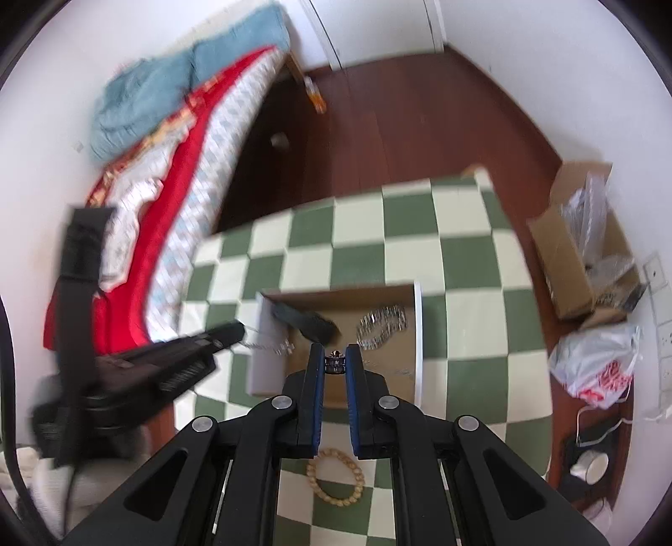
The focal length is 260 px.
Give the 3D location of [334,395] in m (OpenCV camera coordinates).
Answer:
(0.000, 0.130, 0.285)

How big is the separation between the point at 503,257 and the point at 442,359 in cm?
15.1

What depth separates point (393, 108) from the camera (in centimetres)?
108.8

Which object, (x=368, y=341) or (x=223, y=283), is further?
(x=223, y=283)

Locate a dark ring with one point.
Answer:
[334,363]

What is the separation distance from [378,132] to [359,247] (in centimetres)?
97.4

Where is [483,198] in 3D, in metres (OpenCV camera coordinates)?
(0.213, -0.124, 0.311)

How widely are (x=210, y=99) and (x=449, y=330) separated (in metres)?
1.157

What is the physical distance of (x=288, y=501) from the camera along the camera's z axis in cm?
24.8

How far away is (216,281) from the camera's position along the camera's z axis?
1.374 ft

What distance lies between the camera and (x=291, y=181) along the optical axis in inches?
43.13

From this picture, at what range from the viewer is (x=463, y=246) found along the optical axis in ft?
0.978

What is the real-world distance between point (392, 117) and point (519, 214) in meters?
0.767

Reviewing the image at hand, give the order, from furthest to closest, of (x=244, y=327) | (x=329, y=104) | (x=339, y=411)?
(x=329, y=104)
(x=339, y=411)
(x=244, y=327)

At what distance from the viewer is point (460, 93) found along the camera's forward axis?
3.273 feet

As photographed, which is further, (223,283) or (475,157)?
(475,157)

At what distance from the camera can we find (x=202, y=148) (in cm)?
62.7

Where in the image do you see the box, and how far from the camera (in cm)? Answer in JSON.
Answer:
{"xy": [336, 294], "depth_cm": 27.4}

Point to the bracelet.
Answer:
(382, 326)

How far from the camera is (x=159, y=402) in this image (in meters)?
0.087
